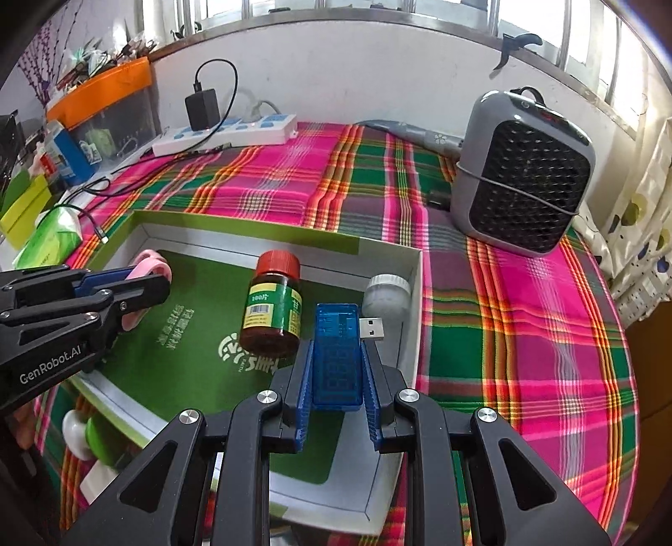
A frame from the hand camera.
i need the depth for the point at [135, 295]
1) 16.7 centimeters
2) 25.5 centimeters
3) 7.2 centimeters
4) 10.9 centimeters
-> 4
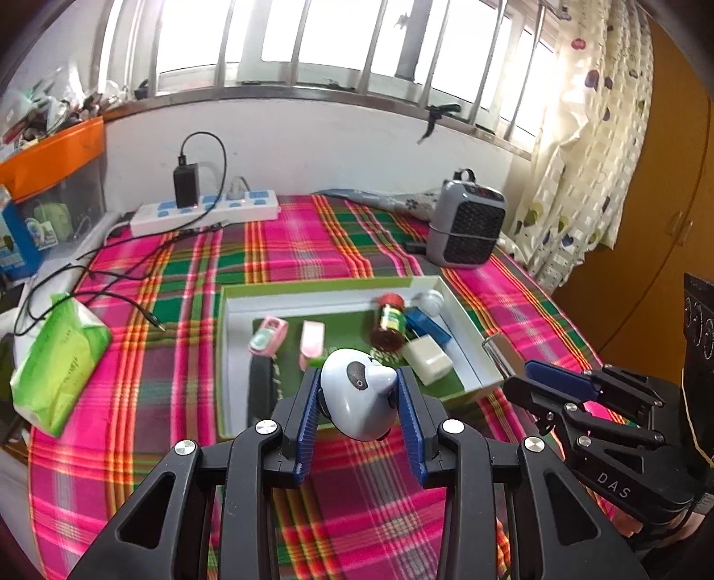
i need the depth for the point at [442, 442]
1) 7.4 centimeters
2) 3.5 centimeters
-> 1
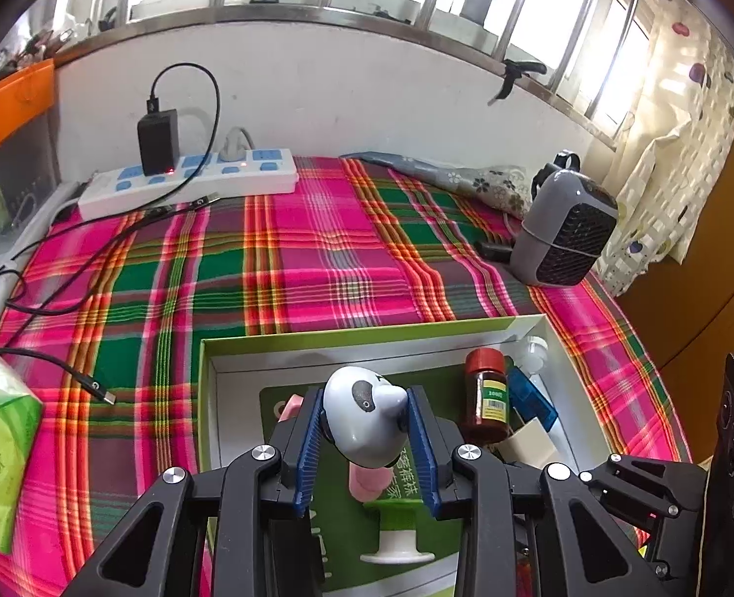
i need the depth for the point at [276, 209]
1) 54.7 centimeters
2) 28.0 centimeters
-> 2
